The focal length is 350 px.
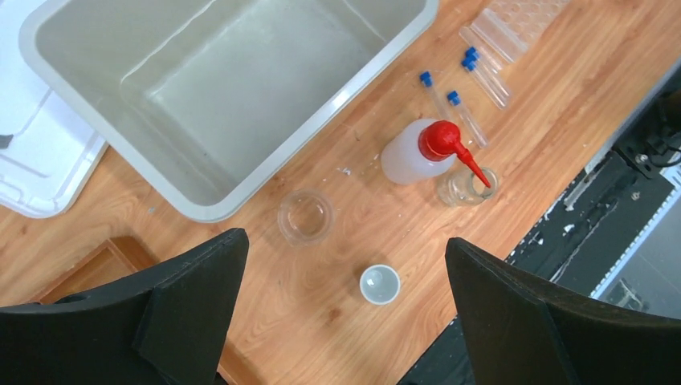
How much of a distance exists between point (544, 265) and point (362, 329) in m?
0.252

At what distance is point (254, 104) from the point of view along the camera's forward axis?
417 mm

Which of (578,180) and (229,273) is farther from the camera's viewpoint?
(578,180)

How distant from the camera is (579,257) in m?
0.454

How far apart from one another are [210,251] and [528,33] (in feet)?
1.672

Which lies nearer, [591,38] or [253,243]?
[253,243]

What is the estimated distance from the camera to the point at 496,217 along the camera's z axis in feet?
1.466

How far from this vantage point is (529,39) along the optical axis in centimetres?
46.1

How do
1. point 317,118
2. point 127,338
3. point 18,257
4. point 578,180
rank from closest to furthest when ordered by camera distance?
point 127,338 → point 317,118 → point 18,257 → point 578,180

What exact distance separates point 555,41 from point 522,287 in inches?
20.06

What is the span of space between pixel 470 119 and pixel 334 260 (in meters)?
0.251

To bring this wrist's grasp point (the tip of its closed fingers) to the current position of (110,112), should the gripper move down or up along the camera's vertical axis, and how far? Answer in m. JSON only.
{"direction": "up", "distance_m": 0.089}

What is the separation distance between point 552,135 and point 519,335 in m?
0.460

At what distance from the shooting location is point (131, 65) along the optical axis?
358mm

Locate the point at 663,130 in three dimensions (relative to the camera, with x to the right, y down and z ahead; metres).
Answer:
(0.433, -0.090, 0.468)

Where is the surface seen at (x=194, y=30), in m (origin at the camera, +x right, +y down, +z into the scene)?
(-0.170, -0.186, 0.385)

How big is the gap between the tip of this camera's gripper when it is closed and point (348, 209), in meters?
0.277

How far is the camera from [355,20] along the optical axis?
1.330 feet

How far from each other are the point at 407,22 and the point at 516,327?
0.325 m

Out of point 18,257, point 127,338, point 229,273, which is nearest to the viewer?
point 127,338

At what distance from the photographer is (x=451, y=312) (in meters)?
0.434

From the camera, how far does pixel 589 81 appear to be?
1.551ft

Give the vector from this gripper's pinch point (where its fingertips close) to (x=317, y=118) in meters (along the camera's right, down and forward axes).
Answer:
(-0.023, -0.081, 0.130)

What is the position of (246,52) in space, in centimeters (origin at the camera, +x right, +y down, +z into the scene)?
(-12.2, -17.5, 41.9)

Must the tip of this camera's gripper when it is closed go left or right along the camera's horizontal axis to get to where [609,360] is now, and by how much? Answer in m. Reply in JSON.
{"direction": "right", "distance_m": 0.044}

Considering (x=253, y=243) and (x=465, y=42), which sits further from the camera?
(x=465, y=42)

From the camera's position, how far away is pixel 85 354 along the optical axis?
0.059 m
